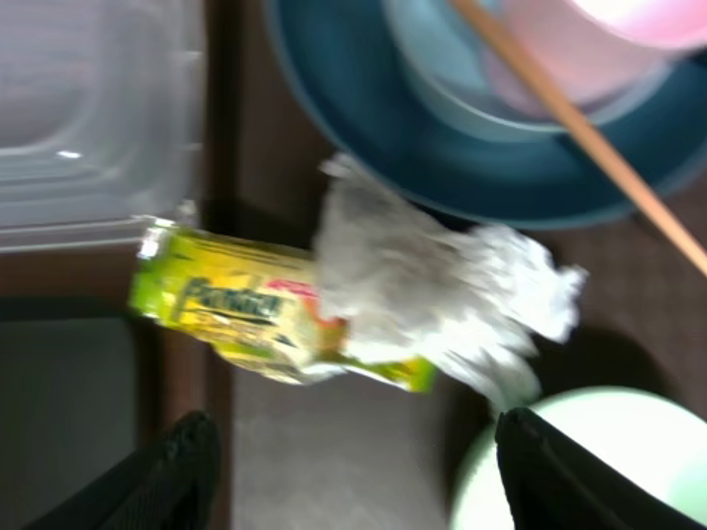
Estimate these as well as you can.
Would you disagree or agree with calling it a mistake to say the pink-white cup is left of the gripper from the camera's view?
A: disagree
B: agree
B
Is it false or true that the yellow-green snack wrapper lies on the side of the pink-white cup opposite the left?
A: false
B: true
A
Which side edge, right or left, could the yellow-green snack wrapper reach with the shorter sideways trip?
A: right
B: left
B
